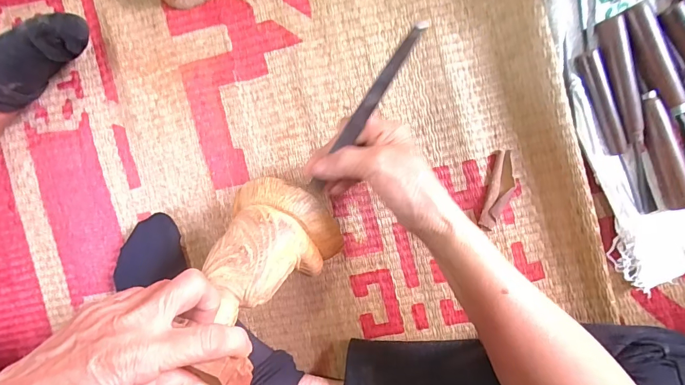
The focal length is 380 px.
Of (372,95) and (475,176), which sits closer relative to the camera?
(372,95)

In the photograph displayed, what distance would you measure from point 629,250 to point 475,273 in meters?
0.19

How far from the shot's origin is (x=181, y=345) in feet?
0.72

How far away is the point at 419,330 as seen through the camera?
408 millimetres

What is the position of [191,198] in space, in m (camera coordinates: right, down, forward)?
(-0.168, 0.007, 0.426)

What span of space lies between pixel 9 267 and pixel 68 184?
12.3 centimetres

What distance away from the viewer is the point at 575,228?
14.67 inches

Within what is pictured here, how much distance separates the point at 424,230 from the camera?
0.30 m

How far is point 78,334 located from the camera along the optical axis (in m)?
0.22

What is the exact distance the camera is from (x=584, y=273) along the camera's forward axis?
380 millimetres

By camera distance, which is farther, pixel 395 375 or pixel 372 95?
pixel 395 375

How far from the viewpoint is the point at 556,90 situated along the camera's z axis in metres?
0.35

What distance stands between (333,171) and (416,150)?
0.12 m

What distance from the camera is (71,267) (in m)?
0.44

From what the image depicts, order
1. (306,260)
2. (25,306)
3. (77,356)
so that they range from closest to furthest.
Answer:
(77,356) < (306,260) < (25,306)

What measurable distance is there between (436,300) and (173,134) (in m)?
0.34

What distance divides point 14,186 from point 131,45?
8.44 inches

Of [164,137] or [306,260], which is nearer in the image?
[306,260]

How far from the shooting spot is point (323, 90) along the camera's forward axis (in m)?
0.40

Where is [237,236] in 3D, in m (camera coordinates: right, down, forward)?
(-0.088, 0.037, 0.322)

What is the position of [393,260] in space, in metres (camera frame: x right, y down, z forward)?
(0.054, 0.072, 0.408)

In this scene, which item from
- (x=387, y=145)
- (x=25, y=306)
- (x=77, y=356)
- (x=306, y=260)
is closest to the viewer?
(x=77, y=356)

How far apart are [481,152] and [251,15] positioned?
279mm
